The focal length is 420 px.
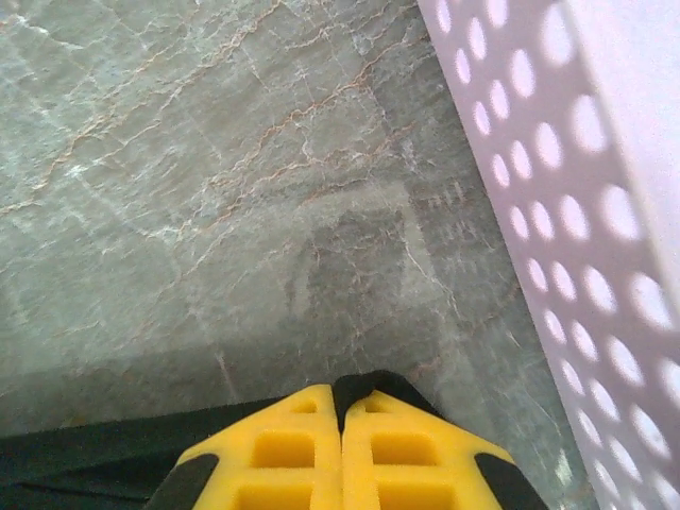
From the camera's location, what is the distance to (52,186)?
137 millimetres

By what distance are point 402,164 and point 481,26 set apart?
51 mm

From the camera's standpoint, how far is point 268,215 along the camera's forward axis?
135mm

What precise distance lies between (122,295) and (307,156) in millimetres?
76

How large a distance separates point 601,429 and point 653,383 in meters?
0.040

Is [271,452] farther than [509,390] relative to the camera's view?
No

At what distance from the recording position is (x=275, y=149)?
0.134 m

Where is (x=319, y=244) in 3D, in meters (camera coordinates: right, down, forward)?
(-0.008, -0.002, 0.134)

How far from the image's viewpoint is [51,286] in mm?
137

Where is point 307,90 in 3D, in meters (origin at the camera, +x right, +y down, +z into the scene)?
(-0.012, -0.052, 0.133)

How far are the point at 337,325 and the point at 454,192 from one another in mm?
57

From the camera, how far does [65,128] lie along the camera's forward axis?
0.447ft

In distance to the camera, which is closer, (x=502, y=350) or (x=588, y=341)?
(x=588, y=341)

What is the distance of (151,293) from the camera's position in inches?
5.37

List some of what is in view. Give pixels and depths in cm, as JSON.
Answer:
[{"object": "t-shirt", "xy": [97, 458], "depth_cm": 12.6}]

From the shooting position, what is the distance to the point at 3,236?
138 millimetres

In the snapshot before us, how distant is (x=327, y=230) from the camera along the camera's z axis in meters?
0.134

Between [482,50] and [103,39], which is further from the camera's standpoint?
[103,39]
